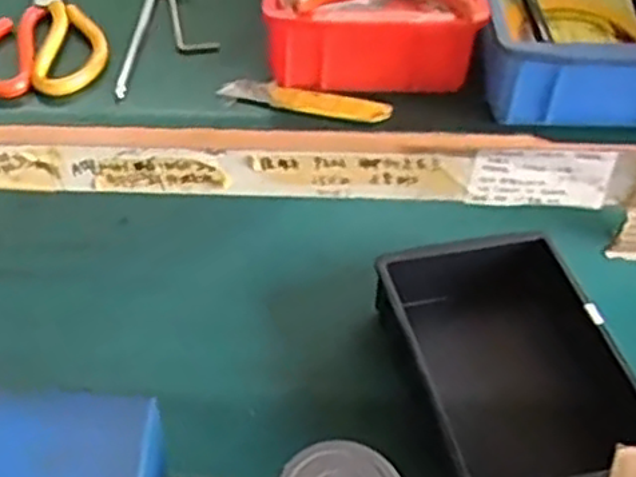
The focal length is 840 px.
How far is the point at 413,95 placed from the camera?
536 mm

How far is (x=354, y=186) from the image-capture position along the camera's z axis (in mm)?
533

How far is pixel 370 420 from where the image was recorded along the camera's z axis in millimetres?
863

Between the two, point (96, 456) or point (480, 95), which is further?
point (480, 95)

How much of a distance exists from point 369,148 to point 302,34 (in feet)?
0.265

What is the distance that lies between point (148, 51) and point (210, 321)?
0.425 m

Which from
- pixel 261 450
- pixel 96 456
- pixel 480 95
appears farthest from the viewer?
pixel 261 450

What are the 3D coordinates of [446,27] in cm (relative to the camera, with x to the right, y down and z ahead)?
(7.2, -11.8, 47.2)

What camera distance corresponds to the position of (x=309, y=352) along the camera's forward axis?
89.1cm

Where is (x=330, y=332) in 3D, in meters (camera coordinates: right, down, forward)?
(0.013, 0.098, 0.897)

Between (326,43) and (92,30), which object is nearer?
(326,43)

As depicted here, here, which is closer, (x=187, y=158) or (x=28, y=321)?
(x=187, y=158)

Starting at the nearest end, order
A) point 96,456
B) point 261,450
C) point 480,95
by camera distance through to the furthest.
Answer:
point 96,456
point 480,95
point 261,450

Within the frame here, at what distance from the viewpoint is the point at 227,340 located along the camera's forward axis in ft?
2.995

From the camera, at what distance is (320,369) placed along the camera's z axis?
88.6 cm

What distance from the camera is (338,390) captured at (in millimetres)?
878

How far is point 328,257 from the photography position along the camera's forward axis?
94.0cm

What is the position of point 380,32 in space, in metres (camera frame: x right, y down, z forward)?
(0.036, -0.120, 0.489)

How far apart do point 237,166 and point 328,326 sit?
40.7cm

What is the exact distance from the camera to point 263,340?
35.54 inches

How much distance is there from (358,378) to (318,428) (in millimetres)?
66

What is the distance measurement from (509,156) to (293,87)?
5.43 inches

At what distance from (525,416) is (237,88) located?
0.548 metres
